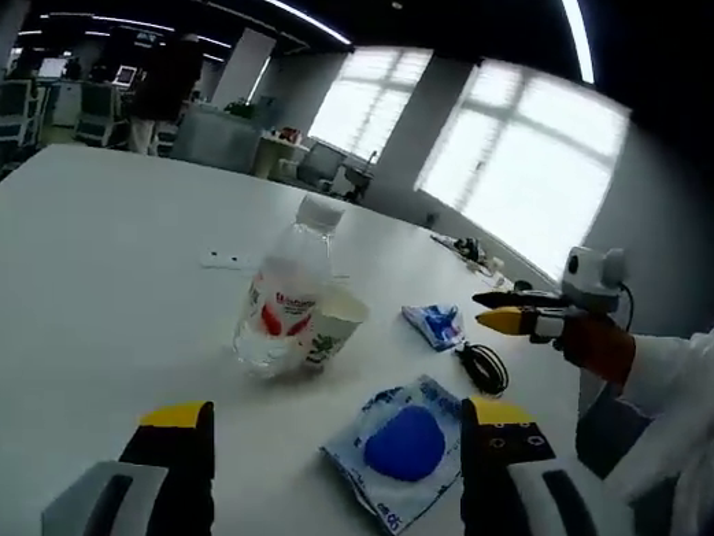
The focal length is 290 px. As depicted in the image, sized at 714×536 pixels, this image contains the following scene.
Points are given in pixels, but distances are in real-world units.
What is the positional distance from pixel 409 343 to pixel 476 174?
2506 mm

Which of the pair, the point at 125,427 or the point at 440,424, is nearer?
the point at 125,427

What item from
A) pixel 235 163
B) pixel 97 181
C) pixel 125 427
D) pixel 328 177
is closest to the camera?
pixel 125 427

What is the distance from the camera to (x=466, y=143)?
2.56 metres

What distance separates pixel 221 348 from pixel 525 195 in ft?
8.46

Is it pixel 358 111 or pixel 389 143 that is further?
pixel 358 111

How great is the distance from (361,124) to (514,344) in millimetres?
3664

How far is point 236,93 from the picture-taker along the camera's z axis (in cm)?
455.2

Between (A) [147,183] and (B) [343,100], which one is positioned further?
(B) [343,100]

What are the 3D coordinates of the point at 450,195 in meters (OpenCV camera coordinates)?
(0.921, -0.713, 2.677)

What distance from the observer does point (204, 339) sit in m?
0.26

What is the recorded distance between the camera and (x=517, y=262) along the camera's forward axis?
84.41 inches

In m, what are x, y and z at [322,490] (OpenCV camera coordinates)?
(-0.024, 0.175, 0.178)

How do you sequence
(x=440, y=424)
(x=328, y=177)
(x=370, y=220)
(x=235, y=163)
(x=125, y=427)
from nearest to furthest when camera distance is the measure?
1. (x=125, y=427)
2. (x=440, y=424)
3. (x=370, y=220)
4. (x=235, y=163)
5. (x=328, y=177)

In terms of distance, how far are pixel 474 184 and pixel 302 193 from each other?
6.712ft

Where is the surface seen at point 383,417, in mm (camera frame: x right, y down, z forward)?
(29, 155, 272)

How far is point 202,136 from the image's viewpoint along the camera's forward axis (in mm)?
1234

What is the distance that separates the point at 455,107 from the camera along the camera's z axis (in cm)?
258.2

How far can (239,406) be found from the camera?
0.21 meters

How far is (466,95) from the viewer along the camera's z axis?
253.1 centimetres

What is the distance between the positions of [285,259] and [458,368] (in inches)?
14.85

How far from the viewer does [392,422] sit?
266mm

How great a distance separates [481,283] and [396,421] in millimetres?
1027
